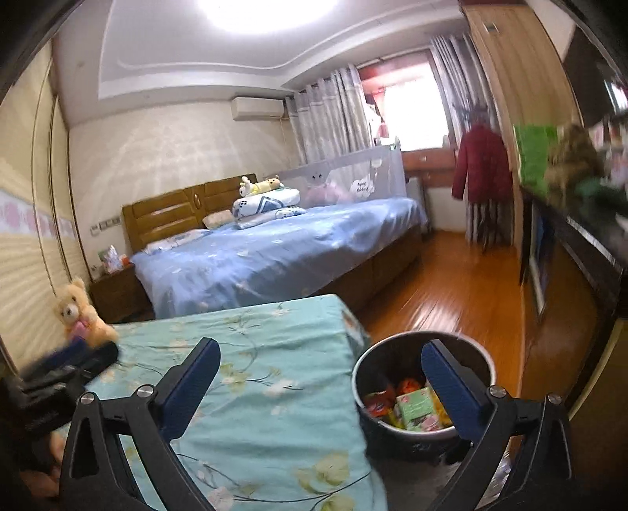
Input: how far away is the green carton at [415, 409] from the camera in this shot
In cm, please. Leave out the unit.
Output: 27.9
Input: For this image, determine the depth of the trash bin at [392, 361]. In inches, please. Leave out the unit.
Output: 14.6
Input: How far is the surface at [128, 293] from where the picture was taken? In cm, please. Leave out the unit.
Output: 171.2
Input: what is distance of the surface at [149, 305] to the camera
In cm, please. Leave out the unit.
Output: 186.8
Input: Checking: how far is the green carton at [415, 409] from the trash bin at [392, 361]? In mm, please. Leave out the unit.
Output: 102
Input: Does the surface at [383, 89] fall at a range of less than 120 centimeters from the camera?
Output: no
